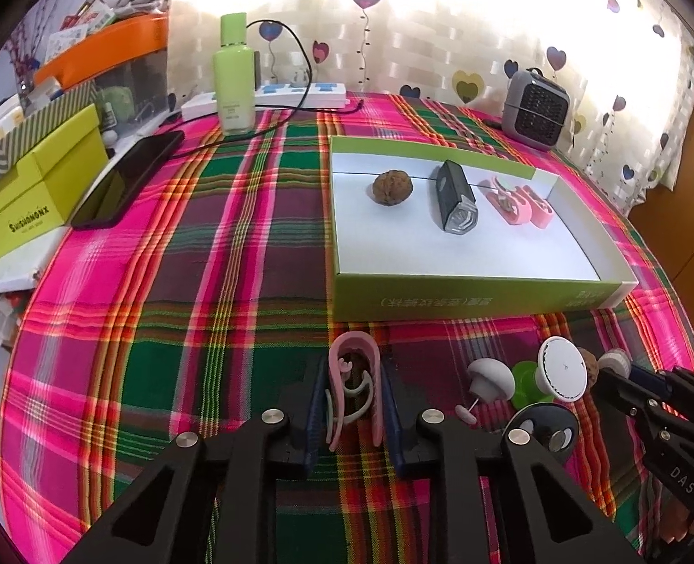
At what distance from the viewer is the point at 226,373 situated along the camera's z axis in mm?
121

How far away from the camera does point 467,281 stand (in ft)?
0.389

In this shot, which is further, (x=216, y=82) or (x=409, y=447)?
(x=216, y=82)

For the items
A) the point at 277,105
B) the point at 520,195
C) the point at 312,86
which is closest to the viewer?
the point at 520,195

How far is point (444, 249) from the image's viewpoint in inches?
7.14

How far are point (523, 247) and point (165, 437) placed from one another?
0.866 feet

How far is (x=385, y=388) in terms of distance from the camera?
95mm

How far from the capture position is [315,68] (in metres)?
0.420

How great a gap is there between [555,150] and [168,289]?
65.4 centimetres

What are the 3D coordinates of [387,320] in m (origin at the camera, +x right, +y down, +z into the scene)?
(0.020, 0.020, 0.141)

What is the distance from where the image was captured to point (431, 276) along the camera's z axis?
116 millimetres

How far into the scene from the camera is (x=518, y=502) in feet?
0.136

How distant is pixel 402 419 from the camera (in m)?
0.076

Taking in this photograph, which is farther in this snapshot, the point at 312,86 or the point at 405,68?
the point at 405,68

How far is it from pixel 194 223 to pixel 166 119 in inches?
14.05

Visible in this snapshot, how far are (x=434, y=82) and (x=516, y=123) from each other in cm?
20.4

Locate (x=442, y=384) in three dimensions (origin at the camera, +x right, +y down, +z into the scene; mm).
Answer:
(46, 49, 125)
